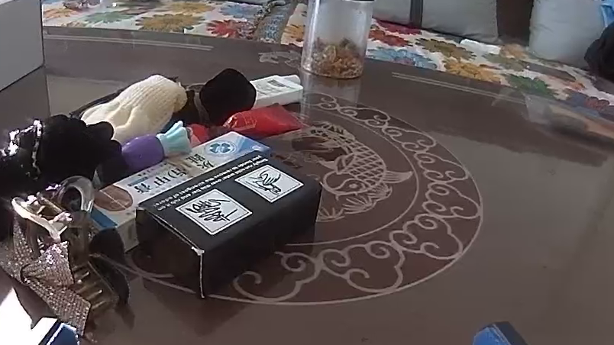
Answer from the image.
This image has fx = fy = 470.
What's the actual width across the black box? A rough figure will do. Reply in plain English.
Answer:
My estimate is 62 mm.
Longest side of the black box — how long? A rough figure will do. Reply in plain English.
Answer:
103 mm or so.
